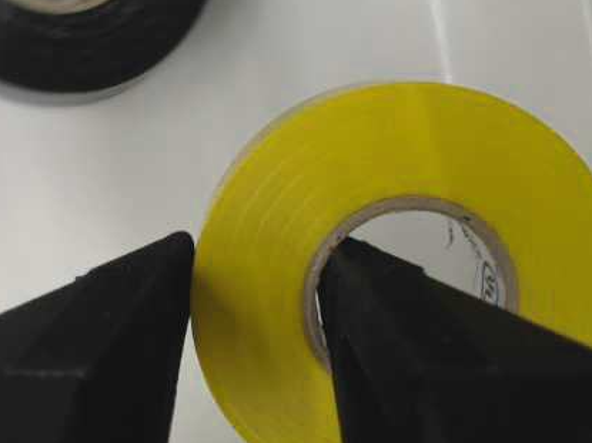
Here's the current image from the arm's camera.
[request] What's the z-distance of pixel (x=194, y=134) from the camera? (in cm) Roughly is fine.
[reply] 22 centimeters
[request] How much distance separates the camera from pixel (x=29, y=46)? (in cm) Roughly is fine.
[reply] 19 centimeters
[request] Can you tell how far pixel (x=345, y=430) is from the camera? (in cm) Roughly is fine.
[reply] 13 centimeters
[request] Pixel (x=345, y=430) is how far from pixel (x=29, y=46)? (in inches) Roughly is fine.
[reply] 4 inches
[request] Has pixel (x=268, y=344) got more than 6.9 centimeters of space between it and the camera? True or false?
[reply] true
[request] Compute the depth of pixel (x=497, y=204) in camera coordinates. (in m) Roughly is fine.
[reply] 0.14 meters
